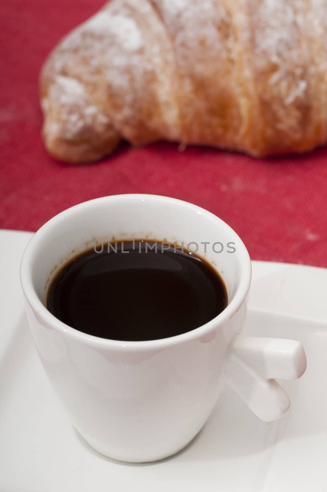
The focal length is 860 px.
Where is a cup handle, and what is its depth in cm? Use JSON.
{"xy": [263, 372], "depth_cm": 24.0}
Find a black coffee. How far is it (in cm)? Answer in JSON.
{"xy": [137, 292], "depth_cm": 27.1}
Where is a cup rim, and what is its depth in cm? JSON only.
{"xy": [116, 343], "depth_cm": 22.8}
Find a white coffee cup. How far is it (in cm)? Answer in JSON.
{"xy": [160, 369], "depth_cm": 23.4}
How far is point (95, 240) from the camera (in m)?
0.285
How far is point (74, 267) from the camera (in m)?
0.280
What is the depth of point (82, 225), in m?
0.277
